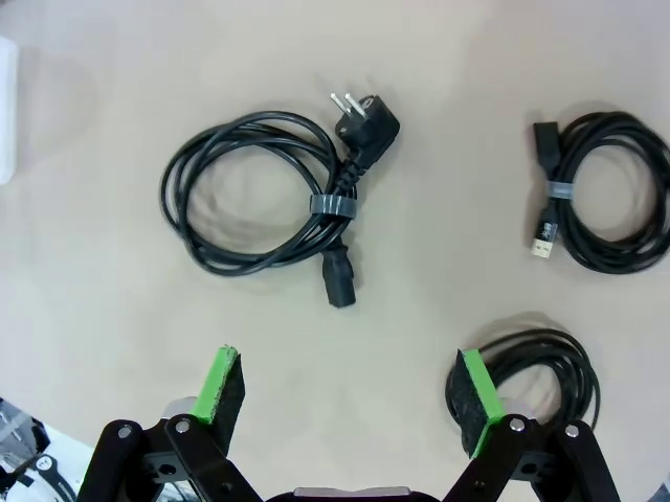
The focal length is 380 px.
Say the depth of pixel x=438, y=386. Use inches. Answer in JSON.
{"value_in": 12}
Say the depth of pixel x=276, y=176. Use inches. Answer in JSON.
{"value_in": 11}
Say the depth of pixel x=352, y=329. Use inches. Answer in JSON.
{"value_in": 11}
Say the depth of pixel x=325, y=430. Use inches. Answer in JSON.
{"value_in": 13}
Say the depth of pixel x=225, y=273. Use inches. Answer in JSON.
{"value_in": 11}
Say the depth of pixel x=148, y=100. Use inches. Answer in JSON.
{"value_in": 11}
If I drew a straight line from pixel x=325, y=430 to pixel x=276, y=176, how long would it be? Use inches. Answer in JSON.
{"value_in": 9}
